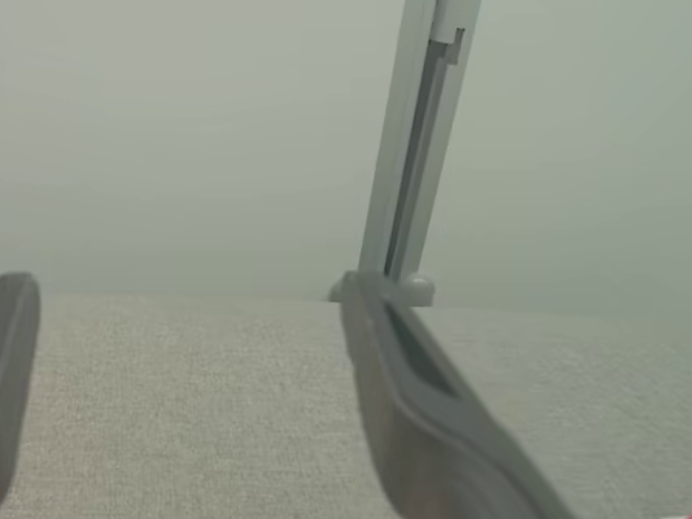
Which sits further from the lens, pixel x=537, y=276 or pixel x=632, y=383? Pixel x=537, y=276 is further.
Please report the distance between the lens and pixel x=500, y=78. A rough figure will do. About 75 cm.
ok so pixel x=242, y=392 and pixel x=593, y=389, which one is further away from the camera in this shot Pixel x=593, y=389 sits farther back.
